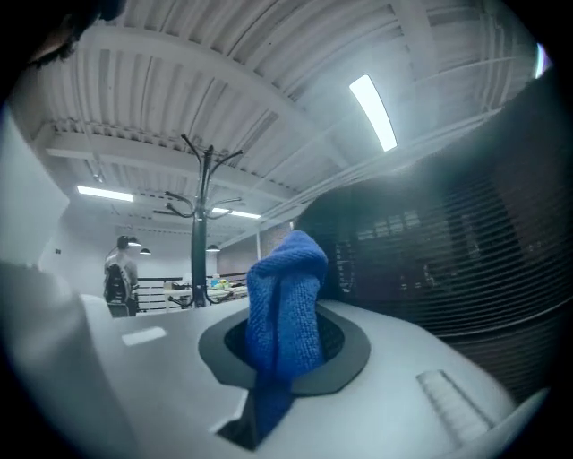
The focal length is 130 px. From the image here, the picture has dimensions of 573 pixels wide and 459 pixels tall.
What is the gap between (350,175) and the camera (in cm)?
234.9

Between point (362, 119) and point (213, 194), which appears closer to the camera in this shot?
point (362, 119)

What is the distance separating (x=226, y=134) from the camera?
5.478 ft

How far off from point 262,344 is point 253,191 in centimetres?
290.1

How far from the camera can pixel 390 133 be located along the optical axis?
1.156m

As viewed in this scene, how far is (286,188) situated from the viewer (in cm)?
339.7

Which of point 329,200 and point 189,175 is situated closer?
point 329,200

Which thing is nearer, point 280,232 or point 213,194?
point 213,194

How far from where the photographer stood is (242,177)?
2.513m

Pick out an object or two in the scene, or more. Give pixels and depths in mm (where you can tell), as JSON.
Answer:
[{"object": "dark mesh", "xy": [448, 252]}, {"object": "cloth", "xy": [285, 309], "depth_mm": 73}]

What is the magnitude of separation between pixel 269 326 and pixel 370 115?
1.688 m

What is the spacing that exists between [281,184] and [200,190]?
2877mm

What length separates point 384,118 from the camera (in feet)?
3.241

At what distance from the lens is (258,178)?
2.785 metres

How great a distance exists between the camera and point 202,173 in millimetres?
503

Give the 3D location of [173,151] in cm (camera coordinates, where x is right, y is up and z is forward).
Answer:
(-184.4, 121.2, 162.5)

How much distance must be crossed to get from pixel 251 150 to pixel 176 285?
3074mm

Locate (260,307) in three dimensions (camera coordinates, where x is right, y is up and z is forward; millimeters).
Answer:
(-16, -47, 72)
